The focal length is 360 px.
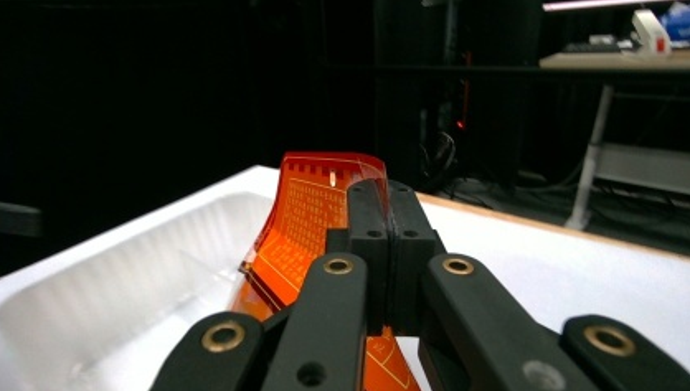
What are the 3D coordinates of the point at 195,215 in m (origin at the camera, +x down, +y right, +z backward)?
(0.021, -0.161, -0.386)

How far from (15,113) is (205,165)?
0.57 m

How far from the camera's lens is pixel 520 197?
1826 mm

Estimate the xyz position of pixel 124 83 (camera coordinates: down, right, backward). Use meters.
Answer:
(-0.356, -0.699, -1.132)

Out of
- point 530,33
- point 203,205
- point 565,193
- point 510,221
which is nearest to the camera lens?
point 203,205

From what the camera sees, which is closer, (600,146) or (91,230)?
(91,230)

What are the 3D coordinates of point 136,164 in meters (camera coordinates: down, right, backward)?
(-0.106, -0.705, -1.207)

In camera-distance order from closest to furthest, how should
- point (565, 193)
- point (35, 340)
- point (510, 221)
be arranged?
1. point (35, 340)
2. point (510, 221)
3. point (565, 193)

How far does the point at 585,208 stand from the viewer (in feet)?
4.96

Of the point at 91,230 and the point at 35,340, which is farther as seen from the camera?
the point at 91,230

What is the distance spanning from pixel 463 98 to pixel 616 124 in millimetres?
698

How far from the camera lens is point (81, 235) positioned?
3.680 ft

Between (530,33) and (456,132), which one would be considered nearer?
(530,33)

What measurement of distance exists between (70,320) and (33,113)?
0.96 m

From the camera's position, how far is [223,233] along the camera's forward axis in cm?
41.2

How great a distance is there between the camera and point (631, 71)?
862 mm

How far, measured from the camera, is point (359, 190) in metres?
0.11

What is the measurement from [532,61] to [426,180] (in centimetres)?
76.9

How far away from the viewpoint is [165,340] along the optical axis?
344 mm

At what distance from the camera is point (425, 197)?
1.975 ft

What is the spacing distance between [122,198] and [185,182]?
0.22 m

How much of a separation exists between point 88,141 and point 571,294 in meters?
1.27

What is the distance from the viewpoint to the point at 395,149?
1.65 m
